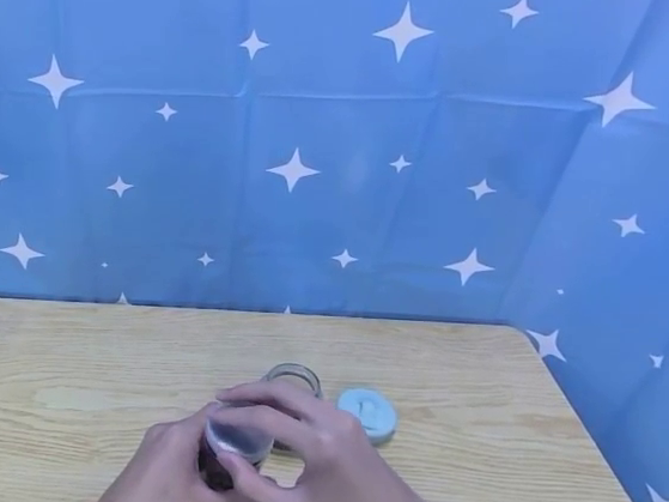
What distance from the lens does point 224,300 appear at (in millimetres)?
800

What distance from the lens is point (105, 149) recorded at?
2.039 ft

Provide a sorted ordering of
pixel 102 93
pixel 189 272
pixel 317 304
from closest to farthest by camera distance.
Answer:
pixel 102 93 < pixel 189 272 < pixel 317 304

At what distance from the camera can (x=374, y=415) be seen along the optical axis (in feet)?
2.247

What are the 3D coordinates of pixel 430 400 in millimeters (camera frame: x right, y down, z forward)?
(108, 199, 759)

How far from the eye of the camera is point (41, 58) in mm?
532

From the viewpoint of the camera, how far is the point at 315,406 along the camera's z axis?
439mm

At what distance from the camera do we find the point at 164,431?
46.6 centimetres

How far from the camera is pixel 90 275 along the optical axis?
73.2 cm

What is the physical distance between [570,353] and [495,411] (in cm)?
14.8

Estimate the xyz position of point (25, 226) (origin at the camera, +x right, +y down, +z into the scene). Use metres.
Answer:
(-0.398, -0.032, 0.671)

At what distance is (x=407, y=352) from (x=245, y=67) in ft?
1.518

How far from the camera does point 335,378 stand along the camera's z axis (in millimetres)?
742

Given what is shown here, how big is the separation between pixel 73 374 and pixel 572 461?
0.575 metres

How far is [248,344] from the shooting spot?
0.768 metres

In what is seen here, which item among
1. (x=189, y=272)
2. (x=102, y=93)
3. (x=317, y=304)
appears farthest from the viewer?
(x=317, y=304)

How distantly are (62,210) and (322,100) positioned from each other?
35.8 cm

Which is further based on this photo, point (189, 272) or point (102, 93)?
point (189, 272)

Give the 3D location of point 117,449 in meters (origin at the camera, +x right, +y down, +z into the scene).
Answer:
(-0.233, 0.242, 0.599)

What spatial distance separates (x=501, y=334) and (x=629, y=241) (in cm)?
21.6

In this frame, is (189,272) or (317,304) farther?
(317,304)

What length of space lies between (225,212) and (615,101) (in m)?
0.437
